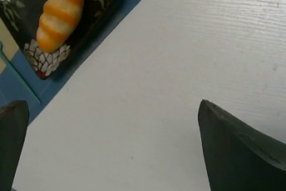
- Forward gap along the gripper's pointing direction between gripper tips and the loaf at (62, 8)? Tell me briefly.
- The loaf at (62, 8): 10.5 inches.
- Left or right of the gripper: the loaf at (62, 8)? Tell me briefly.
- Left, judging by the image.
